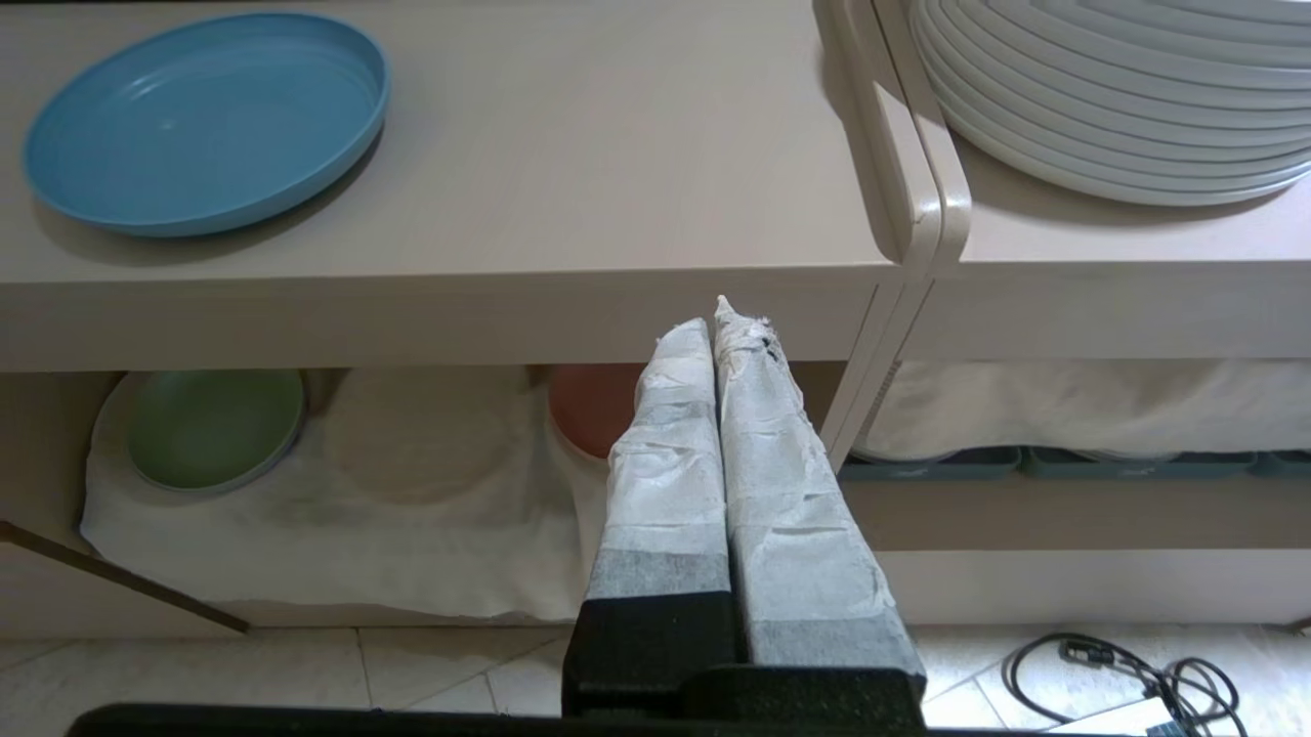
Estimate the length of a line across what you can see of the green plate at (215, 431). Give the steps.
Physical size ~ 20.1 cm
Opposite edges: (126, 431), (300, 431)
Apparent size = 300 - 126 = 174 px
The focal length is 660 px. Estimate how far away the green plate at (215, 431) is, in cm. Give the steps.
Depth = focal length * physical size / apparent size = 660 * 20.1 / 174 = 76.2 cm
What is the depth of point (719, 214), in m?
0.348
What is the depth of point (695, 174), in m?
0.365
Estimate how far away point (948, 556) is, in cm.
76.8
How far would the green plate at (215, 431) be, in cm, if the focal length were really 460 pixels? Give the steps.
Depth = focal length * physical size / apparent size = 460 * 20.1 / 174 = 53.1 cm
